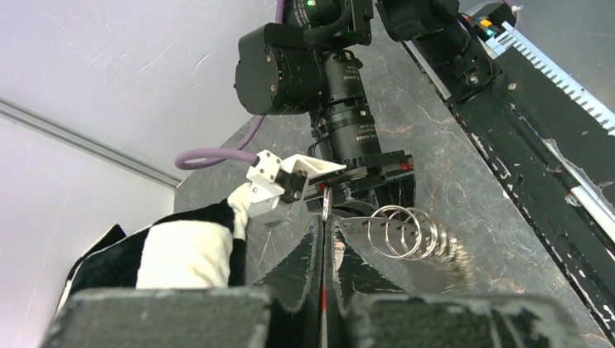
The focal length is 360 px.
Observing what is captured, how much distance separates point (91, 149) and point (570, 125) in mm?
982

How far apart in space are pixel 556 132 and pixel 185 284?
548 millimetres

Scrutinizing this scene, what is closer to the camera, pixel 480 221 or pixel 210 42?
pixel 480 221

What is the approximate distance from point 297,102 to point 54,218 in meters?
0.717

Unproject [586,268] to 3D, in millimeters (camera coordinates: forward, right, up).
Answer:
(320, 265, -89)

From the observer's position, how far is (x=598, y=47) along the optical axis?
39.5 cm

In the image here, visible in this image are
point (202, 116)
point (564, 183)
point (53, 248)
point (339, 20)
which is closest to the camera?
point (339, 20)

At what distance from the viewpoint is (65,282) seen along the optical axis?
0.716 m

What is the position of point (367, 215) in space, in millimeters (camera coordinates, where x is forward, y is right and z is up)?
(333, 57, -39)

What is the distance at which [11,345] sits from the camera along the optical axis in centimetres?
60.6

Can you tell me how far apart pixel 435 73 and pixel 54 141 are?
85.0 cm

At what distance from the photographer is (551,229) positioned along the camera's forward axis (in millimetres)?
353

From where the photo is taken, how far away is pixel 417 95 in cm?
55.7

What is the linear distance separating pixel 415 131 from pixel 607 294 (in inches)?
12.04

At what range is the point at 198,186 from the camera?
93.7 cm

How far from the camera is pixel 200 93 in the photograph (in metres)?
0.874

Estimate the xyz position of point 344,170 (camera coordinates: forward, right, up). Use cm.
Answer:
(29.5, 3.1, 0.3)

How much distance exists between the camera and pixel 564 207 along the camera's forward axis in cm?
35.3

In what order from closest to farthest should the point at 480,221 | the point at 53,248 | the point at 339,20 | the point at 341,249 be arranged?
the point at 341,249
the point at 339,20
the point at 480,221
the point at 53,248

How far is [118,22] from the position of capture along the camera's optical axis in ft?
2.403

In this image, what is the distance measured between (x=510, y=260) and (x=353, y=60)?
0.267m

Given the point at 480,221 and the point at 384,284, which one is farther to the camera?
the point at 480,221
